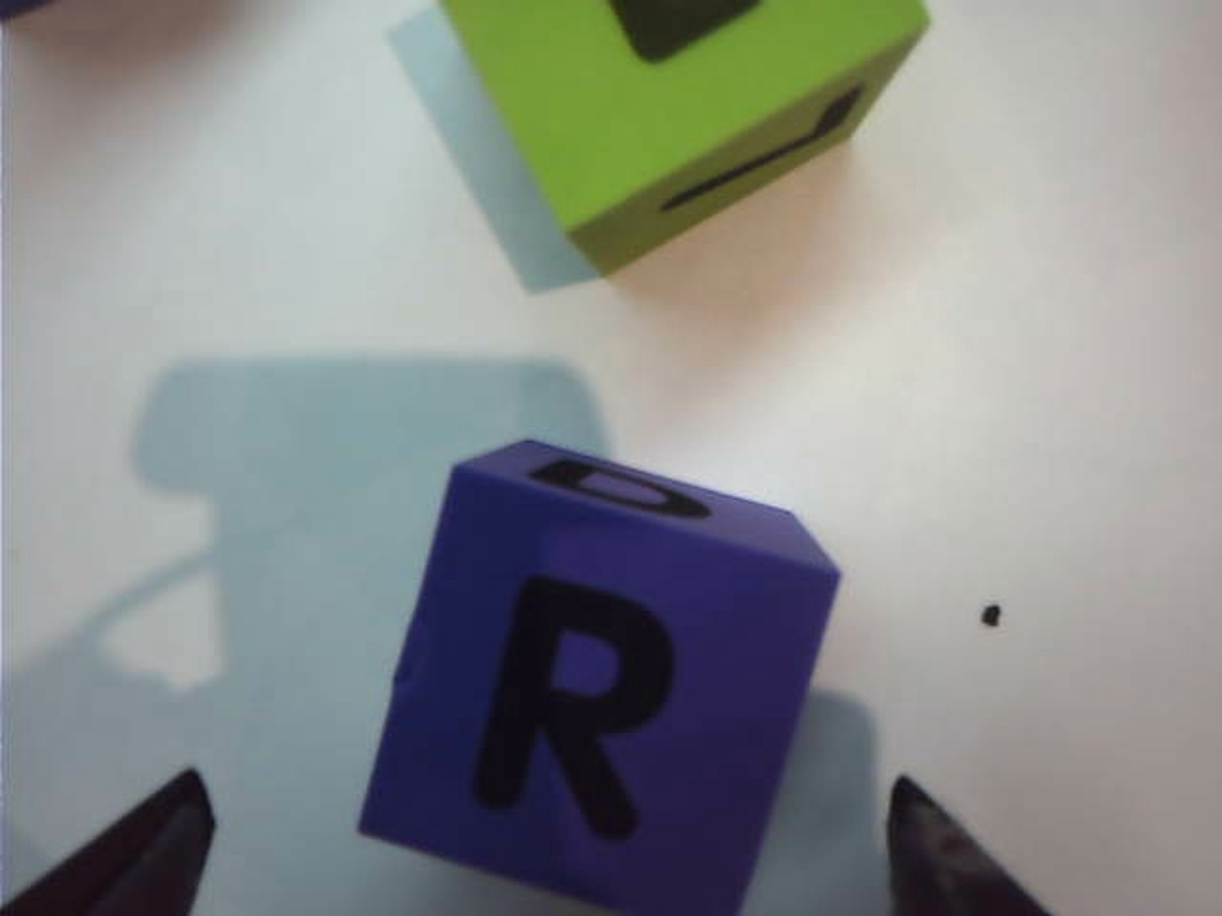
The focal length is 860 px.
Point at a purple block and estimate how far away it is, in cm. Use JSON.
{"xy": [602, 676], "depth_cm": 11.4}
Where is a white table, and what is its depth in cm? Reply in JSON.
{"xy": [1068, 382], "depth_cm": 15.4}
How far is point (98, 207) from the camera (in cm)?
16.6
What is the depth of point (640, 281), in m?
0.159
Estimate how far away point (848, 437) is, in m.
0.158
